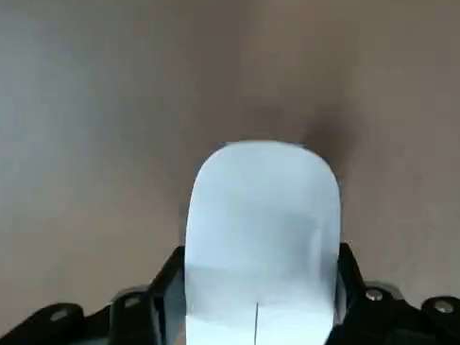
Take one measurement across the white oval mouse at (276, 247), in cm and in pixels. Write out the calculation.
Physical size: about 5.3 cm
Opposite edges: (186, 247), (338, 247)
Apparent size = 338 - 186 = 152 px
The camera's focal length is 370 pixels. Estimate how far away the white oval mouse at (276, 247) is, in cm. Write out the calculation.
Distance from the camera = focal length * physical size / apparent size = 370 * 5.3 / 152 = 12.9 cm
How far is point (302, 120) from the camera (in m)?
0.18
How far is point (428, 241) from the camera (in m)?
0.19
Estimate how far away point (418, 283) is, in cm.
18.9
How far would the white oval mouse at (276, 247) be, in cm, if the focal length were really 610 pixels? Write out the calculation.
Distance from the camera = focal length * physical size / apparent size = 610 * 5.3 / 152 = 21.3 cm
